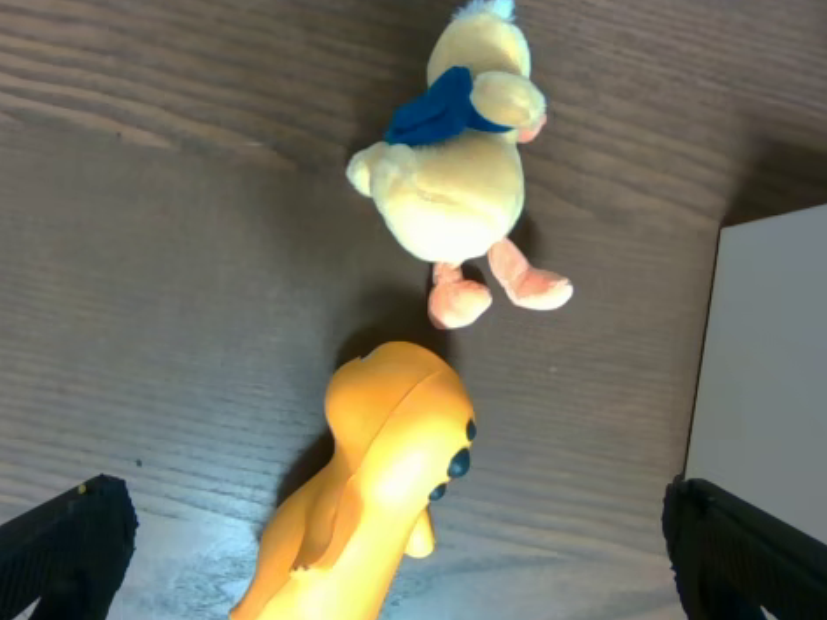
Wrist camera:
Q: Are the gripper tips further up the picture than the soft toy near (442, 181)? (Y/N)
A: N
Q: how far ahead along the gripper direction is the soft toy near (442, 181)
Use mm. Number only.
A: 164
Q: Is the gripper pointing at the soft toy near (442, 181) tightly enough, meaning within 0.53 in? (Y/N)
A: N
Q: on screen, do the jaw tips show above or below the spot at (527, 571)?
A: above
